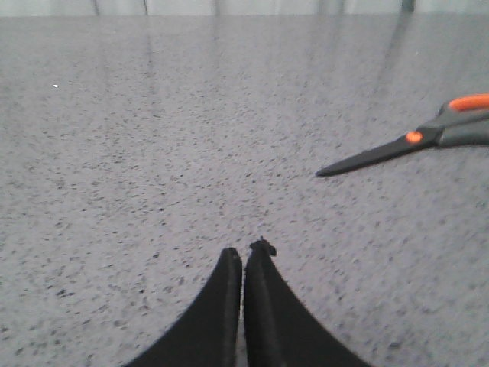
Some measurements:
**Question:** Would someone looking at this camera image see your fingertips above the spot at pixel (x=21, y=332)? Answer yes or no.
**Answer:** Yes.

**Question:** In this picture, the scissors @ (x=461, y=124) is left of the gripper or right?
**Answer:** Right, no doubt.

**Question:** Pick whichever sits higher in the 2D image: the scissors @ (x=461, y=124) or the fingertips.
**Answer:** In the 2D image, the scissors @ (x=461, y=124) appears higher than the fingertips.

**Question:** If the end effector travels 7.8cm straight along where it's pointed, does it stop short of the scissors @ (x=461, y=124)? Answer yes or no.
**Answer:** yes

